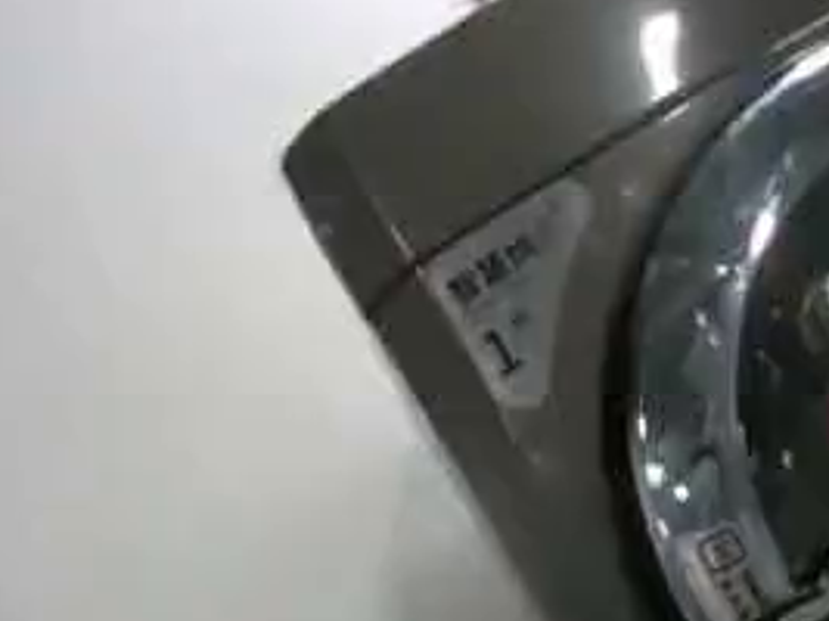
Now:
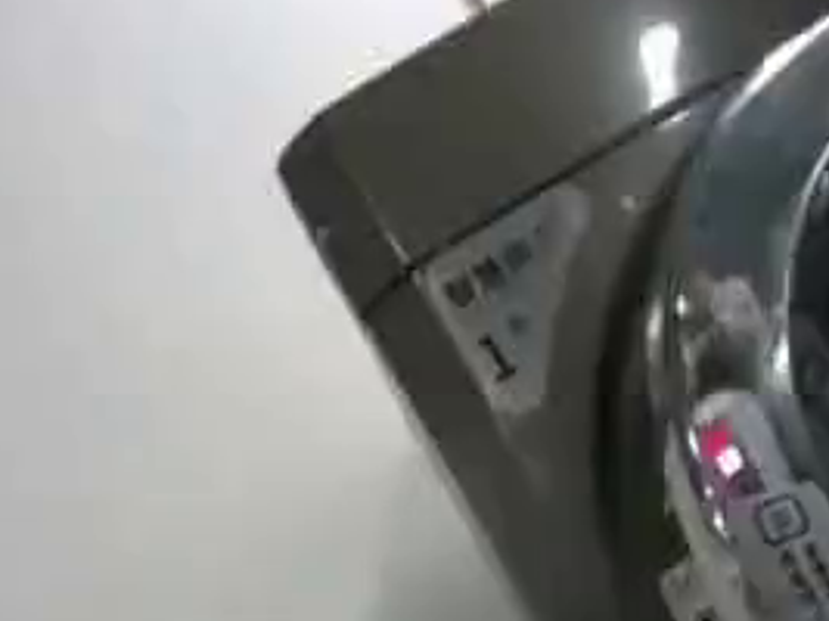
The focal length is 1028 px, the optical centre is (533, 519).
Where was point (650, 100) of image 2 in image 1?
[651, 94]
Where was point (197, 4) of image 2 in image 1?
[197, 2]
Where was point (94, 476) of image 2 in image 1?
[100, 475]
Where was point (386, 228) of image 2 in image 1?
[390, 224]
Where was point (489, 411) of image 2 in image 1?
[495, 407]
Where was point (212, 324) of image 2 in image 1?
[216, 322]
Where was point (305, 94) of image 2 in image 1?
[306, 91]
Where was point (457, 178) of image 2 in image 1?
[460, 175]
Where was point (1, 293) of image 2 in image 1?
[5, 293]
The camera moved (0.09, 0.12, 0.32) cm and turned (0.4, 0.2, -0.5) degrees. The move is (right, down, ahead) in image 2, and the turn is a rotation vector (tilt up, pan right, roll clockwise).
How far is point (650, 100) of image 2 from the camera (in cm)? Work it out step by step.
Same point in image 1: (651, 94)
Lens distortion: small
With the camera's turn undone = (651, 94) rotated by (-0.4, -0.2, 0.5) degrees = (651, 104)
Parallax in y = 104 − 100 = 4 px, too small to triangulate
Depth by eye ≈ 68.0 cm
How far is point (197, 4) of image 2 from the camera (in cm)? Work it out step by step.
Same point in image 1: (197, 2)
Lens distortion: small
With the camera's turn undone = (197, 2) rotated by (-0.4, -0.2, 0.5) degrees = (199, 7)
Parallax in y = 7 − 4 = 3 px, too small to triangulate
Depth by eye ≈ 151.2 cm
